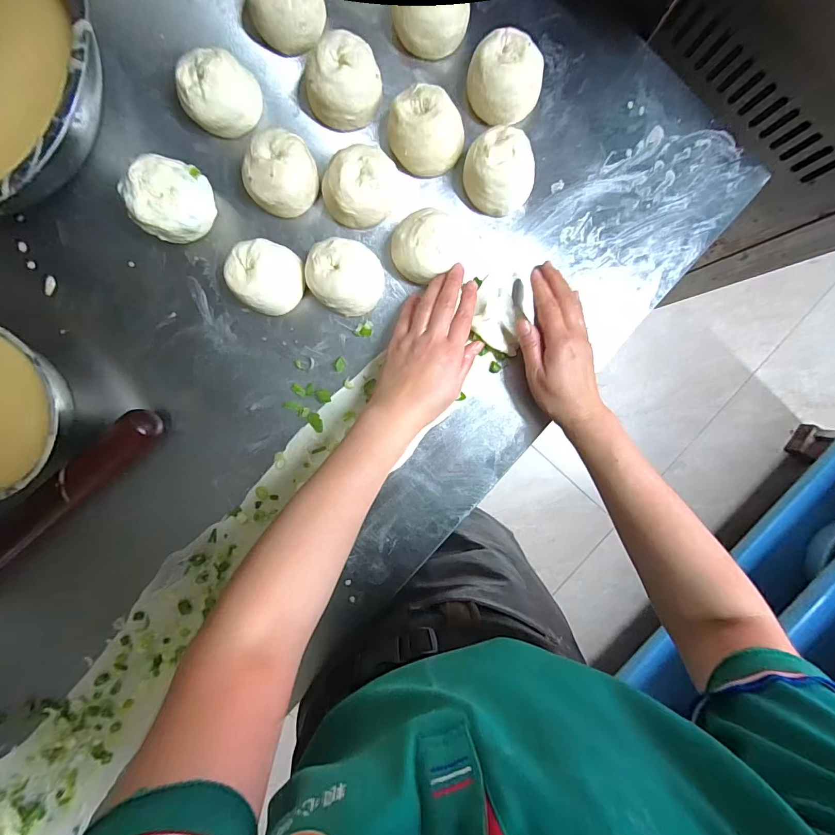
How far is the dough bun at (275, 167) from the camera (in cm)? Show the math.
Opposite edges: (280, 128), (280, 218)
Actual span ≈ 8.9 cm
Apparent span = 218 - 128 = 90 px
Focal length ≈ 400 px
Distance = focal length * actual span / apparent span = 400 * 8.9 / 90 = 39.6 cm
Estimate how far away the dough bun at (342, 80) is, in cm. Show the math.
Opposite edges: (342, 29), (342, 132)
Actual span ≈ 10.2 cm
Apparent span = 132 - 29 = 103 px
Distance = focal length * actual span / apparent span = 400 * 10.2 / 103 = 39.6 cm
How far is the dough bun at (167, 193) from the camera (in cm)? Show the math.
Opposite edges: (120, 195), (214, 195)
Actual span ≈ 9.2 cm
Apparent span = 214 - 120 = 94 px
Distance = focal length * actual span / apparent span = 400 * 9.2 / 94 = 39.1 cm
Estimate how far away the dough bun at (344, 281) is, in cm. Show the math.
Opposite edges: (304, 277), (385, 277)
Actual span ≈ 8.2 cm
Apparent span = 385 - 304 = 81 px
Distance = focal length * actual span / apparent span = 400 * 8.2 / 81 = 40.5 cm
